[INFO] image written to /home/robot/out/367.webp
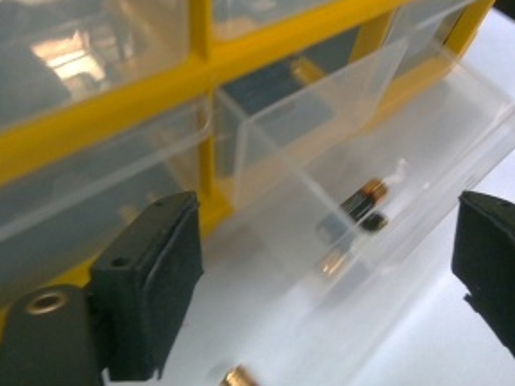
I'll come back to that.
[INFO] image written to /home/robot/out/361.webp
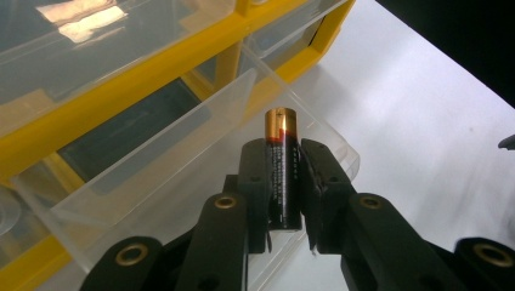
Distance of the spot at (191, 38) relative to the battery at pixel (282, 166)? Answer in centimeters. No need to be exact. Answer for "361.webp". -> 7 cm.
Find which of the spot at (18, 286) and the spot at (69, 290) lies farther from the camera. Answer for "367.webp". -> The spot at (18, 286).
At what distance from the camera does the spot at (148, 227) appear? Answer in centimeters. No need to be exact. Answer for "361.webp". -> 19 cm.
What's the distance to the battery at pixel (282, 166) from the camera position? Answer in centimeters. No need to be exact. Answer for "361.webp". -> 9 cm.
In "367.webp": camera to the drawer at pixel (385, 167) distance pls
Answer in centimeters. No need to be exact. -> 28 cm.
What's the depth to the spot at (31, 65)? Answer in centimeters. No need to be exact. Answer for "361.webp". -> 8 cm.
